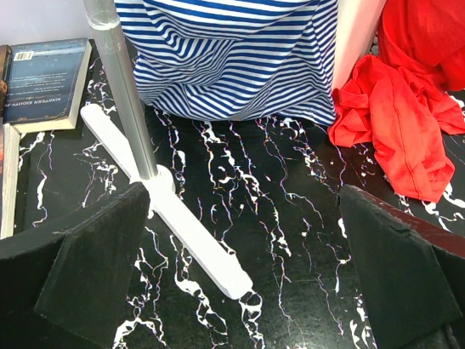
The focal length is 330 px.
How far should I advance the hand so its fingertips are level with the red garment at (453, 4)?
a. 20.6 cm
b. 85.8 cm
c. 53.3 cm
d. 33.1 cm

d

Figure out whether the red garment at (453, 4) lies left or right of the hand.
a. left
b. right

b

